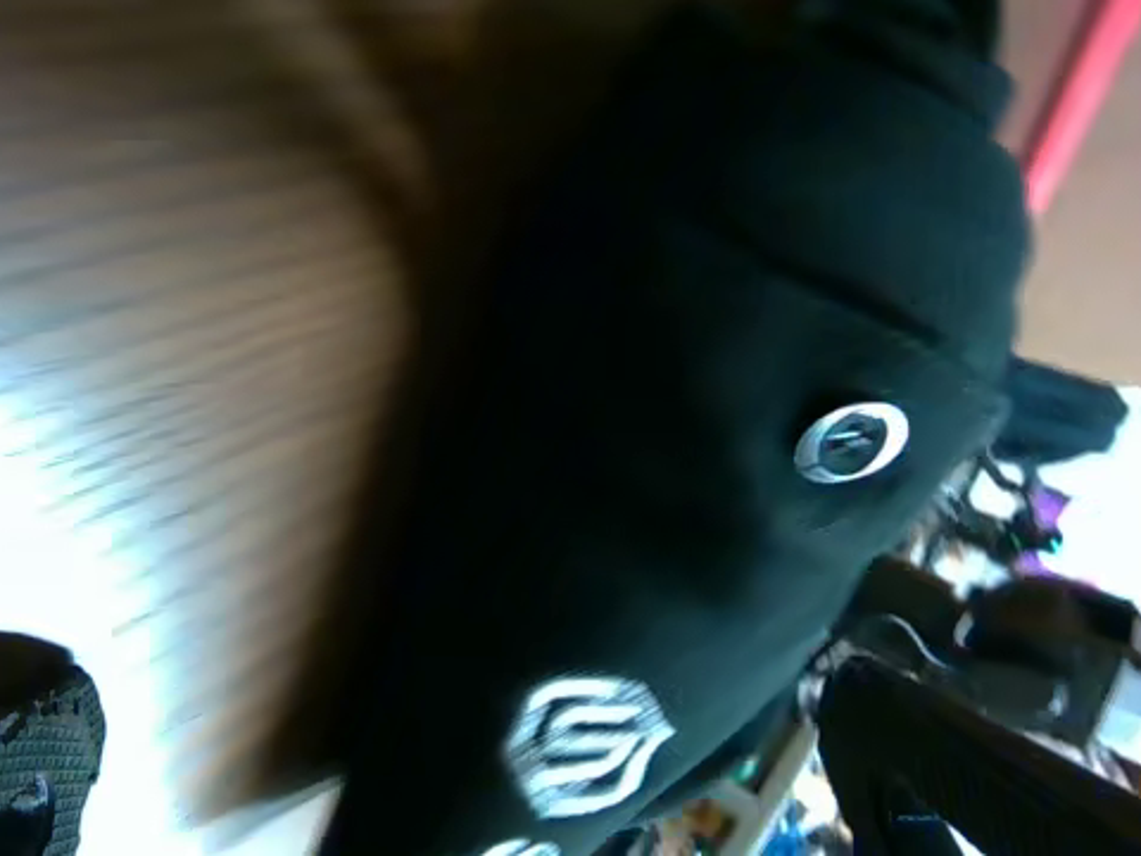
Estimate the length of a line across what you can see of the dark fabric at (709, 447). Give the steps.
True size: about 7.2 cm
Endpoints: (473, 359), (910, 522)
Size in the image = sqrt((910 - 473)^2 + (522 - 359)^2) = 466 px
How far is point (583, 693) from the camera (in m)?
0.12
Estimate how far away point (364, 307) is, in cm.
10.8
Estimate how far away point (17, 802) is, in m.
0.08
